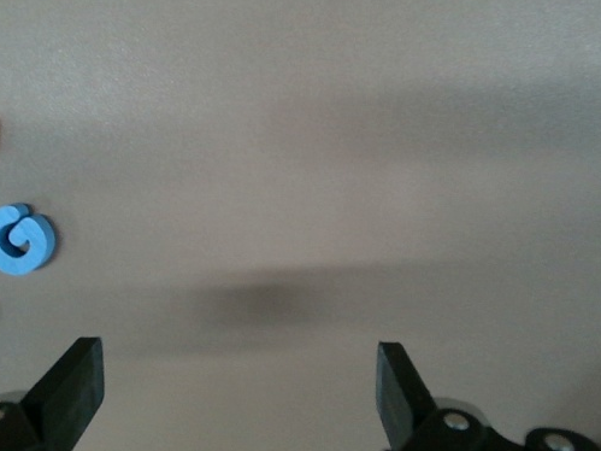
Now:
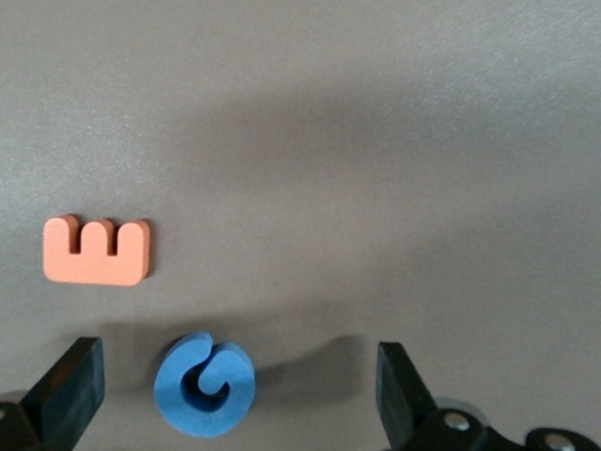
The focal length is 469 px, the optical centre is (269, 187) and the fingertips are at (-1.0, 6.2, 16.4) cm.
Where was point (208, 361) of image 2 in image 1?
[17, 222]
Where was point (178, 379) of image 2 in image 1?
out of view
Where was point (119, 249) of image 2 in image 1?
out of view
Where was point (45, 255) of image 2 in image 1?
out of view
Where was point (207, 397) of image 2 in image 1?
[14, 247]
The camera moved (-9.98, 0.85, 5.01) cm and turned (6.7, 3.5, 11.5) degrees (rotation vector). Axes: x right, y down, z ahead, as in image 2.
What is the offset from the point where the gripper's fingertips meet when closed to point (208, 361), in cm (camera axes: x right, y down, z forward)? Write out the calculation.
Match in image 1: (17, 222)
Lens distortion: small
With the camera's turn undone = (17, 222) rotated by (-6.7, -3.5, -11.5) degrees = (-9, 336)
Shift in x = -9 - 208 = -217 px
Pixels from centre = -9 - 269 = -278 px
Depth = (focal length * move right - pixels from centre * move ahead) / shift = (469 * (-9.98) - (-278) * 5.01) / (-217) = (-4680.62 - (-1392.78)) / (-217) = -3287.84 / (-217) = 15.2 cm
Right of the camera = (x - centre x) * depth / focal length = (208 - 269) * 15.2 / 469 = -2.0 cm
Down from the camera = (y - centre y) * depth / focal length = (361 - 187) * 15.2 / 469 = 5.6 cm
Offset = (right, down, depth) - fingertips = (-2.0, 5.6, 15.2) - (-1.0, 6.2, 16.4) = (-1.0, -0.6, -1.2) cm
Between the fingers? yes
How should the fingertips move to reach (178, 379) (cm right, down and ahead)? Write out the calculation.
Match in image 1: out of view, so can't triangulate
Estimated depth ~ 14.9 cm
Right of the camera = (x - centre x) * depth / focal length = (178 - 269) * 14.9 / 469 = -2.9 cm
Down from the camera = (y - centre y) * depth / focal length = (379 - 187) * 14.9 / 469 = 6.1 cm
Offset = (right, down, depth) - fingertips = (-2.9, 6.1, 14.9) - (-1.0, 6.2, 16.4) = (-1.9, -0.1, -1.5) cm
Between the fingers? yes
